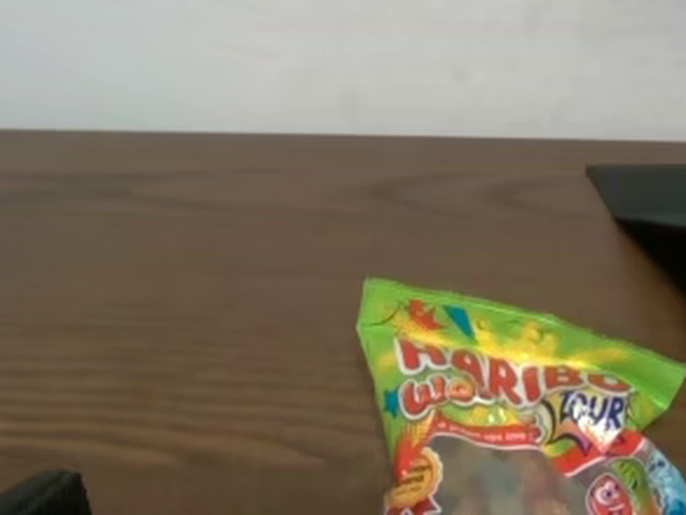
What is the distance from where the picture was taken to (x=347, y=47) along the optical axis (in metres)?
0.594

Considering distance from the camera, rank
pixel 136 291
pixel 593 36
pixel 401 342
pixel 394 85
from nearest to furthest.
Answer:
pixel 401 342, pixel 136 291, pixel 593 36, pixel 394 85

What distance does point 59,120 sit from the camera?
655 millimetres

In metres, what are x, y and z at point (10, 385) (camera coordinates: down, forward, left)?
(0.061, 0.383, 0.156)

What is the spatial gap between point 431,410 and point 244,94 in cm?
39.7

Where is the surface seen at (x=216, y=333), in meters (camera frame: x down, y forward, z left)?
(0.039, 0.408, 0.064)

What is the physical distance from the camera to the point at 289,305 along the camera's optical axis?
42.4 centimetres

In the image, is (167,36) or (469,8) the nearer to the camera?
(469,8)

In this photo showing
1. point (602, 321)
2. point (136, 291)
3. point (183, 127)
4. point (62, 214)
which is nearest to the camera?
point (602, 321)

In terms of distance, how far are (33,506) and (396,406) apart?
0.222 metres

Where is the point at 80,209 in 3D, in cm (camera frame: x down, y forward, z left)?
(-3.3, 53.6, 17.4)

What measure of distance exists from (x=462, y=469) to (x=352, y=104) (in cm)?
39.8

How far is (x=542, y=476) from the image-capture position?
27.5cm

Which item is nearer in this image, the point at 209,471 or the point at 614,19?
the point at 209,471

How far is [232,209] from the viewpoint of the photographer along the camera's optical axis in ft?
1.724

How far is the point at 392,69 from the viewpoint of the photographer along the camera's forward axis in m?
0.599

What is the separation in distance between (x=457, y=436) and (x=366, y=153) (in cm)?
34.1

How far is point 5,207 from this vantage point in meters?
0.545

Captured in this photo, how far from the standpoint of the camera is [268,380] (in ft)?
1.225

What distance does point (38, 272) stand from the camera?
468 millimetres

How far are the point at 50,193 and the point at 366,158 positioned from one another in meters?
0.226

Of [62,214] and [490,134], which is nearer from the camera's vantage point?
[62,214]

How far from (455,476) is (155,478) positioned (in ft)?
0.421
